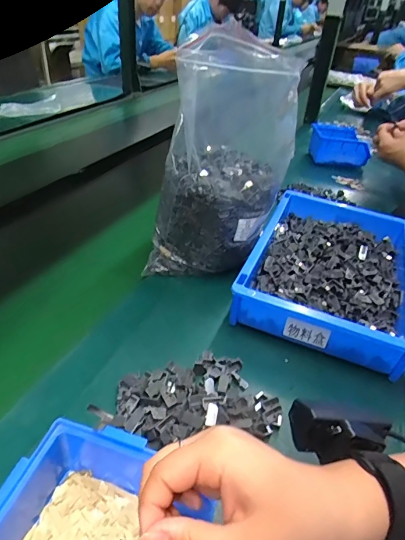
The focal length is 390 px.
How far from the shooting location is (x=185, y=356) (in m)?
0.44

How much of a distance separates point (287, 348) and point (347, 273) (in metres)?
0.14

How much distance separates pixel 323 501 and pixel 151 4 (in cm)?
225.0

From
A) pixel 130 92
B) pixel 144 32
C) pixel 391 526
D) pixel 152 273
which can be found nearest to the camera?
pixel 391 526

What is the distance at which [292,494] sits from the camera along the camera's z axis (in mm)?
202

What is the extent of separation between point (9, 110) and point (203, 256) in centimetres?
103.7

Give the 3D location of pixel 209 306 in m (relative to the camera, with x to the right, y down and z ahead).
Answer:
(0.009, 0.049, 0.518)

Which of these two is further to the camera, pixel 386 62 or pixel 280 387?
pixel 386 62

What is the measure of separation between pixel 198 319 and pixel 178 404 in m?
0.14

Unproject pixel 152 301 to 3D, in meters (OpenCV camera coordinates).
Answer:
(-0.068, 0.043, 0.523)

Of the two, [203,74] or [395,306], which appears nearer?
[395,306]

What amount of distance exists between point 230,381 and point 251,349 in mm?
62

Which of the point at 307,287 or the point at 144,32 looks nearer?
the point at 307,287

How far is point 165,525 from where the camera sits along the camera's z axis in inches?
7.91

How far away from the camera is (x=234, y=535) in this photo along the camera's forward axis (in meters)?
0.19

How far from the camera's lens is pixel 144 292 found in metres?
0.54

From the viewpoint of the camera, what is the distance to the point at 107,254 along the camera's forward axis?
0.60 meters

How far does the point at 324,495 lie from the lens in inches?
8.32

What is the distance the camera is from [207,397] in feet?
1.25

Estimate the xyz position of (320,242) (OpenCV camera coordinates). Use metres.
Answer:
(0.175, -0.041, 0.576)

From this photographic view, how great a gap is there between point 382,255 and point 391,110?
3.122ft

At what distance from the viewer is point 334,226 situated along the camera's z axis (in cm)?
64.2

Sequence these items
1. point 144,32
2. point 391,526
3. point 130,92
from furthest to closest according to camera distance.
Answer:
point 144,32, point 130,92, point 391,526
